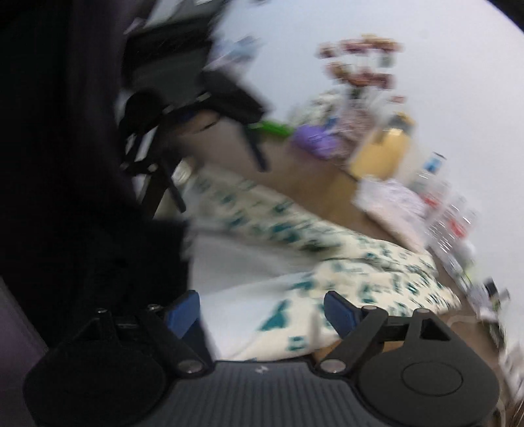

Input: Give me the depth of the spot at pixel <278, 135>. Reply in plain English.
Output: The spot at pixel <278, 135> is at a depth of 68.5 centimetres.
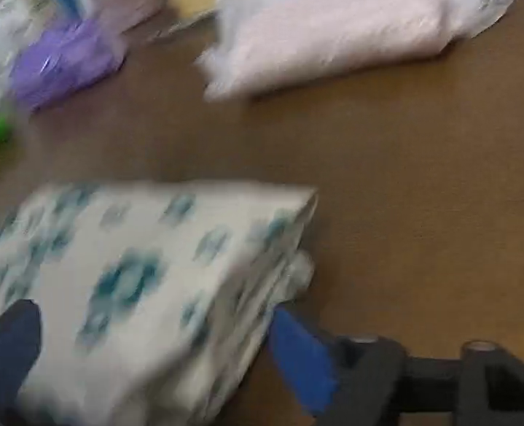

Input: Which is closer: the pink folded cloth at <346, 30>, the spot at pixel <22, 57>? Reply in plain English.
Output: Measured from the camera, the closer of the pink folded cloth at <346, 30> and the spot at pixel <22, 57> is the pink folded cloth at <346, 30>.
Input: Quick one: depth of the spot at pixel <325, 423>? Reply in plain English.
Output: Looking through the camera, the spot at pixel <325, 423> is about 7.2 centimetres away.
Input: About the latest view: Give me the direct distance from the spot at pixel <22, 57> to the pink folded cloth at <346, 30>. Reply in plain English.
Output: The 3D distance between the spot at pixel <22, 57> and the pink folded cloth at <346, 30> comes to 43.5 centimetres.
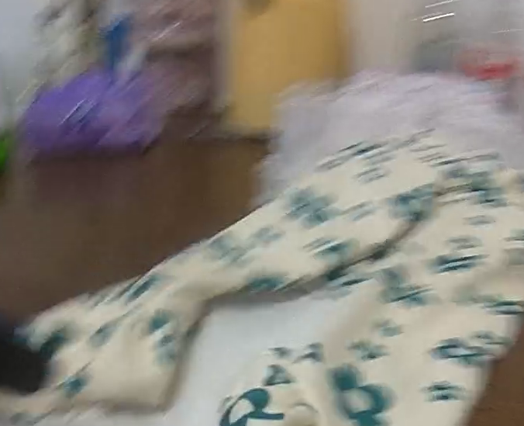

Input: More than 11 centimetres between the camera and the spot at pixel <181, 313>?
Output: Yes
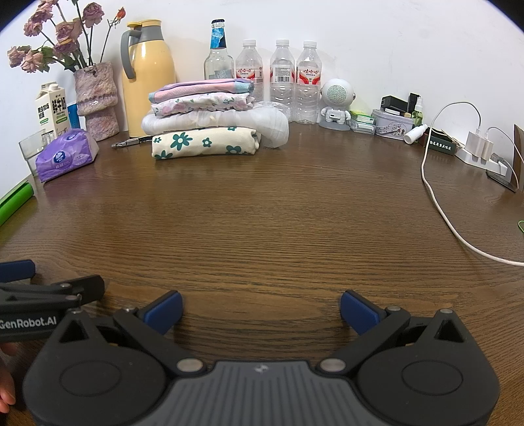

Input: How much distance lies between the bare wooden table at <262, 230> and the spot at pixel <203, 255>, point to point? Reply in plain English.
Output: A string stretched from the bare wooden table at <262, 230> to the spot at pixel <203, 255> would measure 5.7 centimetres.
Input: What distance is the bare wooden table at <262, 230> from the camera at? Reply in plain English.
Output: Along the camera's viewing axis, the bare wooden table at <262, 230> is 21.4 centimetres out.
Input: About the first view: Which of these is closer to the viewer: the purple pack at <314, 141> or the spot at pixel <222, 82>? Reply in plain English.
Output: Out of the purple pack at <314, 141> and the spot at pixel <222, 82>, closest to the camera is the spot at pixel <222, 82>.
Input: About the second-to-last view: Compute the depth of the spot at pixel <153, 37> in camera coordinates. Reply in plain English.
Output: The spot at pixel <153, 37> is at a depth of 77.7 centimetres.
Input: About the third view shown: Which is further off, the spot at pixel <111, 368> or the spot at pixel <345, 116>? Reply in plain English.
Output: Out of the spot at pixel <111, 368> and the spot at pixel <345, 116>, the one further from the camera is the spot at pixel <345, 116>.
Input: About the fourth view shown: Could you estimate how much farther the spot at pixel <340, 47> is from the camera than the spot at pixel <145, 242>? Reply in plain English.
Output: The range offset of the spot at pixel <340, 47> beyond the spot at pixel <145, 242> is 24.7 centimetres.
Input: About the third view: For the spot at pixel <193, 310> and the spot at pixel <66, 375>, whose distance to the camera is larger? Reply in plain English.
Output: Measured from the camera, the farther of the spot at pixel <193, 310> and the spot at pixel <66, 375> is the spot at pixel <193, 310>.
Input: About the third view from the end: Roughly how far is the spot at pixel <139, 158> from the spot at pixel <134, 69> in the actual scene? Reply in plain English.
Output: Between the spot at pixel <139, 158> and the spot at pixel <134, 69>, the distance is 24.4 centimetres.
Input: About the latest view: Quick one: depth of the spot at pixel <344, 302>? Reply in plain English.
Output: The distance between the lens and the spot at pixel <344, 302> is 12.9 centimetres.
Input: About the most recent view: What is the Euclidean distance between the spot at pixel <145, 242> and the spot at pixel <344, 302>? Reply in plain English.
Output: distance from the spot at pixel <145, 242> to the spot at pixel <344, 302> is roughly 16.9 centimetres
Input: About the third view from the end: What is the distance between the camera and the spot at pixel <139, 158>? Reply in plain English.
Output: Seen from the camera, the spot at pixel <139, 158> lies at a depth of 39.6 centimetres.
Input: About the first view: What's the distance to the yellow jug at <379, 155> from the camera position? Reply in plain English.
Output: The yellow jug at <379, 155> lies at roughly 75.8 centimetres from the camera.
